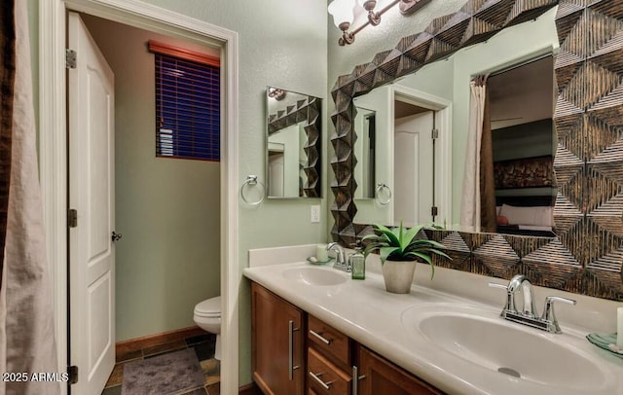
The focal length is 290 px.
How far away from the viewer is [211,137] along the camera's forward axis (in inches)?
102

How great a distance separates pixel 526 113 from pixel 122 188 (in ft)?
8.23

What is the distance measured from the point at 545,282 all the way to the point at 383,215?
0.78 metres

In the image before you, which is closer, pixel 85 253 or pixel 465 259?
pixel 465 259

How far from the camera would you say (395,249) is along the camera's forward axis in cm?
118

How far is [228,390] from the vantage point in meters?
1.60

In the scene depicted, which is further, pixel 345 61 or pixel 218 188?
pixel 218 188

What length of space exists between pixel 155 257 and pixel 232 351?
1.14 meters

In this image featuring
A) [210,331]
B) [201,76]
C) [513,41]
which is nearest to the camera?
[513,41]

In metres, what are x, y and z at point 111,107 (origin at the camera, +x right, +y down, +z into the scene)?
(-1.33, -0.60, 1.92)

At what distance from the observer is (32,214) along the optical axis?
0.44 meters

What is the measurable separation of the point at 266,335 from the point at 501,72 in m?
1.57

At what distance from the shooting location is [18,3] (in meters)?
0.42

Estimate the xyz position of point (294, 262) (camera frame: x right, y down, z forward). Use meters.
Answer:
(-0.11, 0.40, 1.80)

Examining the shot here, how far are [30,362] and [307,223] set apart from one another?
1.50 meters

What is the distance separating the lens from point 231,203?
1600 mm

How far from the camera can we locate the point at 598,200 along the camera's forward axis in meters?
0.84

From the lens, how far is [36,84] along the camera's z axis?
1.22 meters

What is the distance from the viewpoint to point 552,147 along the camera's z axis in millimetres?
958

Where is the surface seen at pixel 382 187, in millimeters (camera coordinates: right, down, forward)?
(395, -57, 1622)

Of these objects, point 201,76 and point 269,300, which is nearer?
point 269,300

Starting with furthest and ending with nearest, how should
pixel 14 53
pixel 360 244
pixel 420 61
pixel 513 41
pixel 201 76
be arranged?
pixel 201 76
pixel 360 244
pixel 420 61
pixel 513 41
pixel 14 53

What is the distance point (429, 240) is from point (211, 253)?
195cm
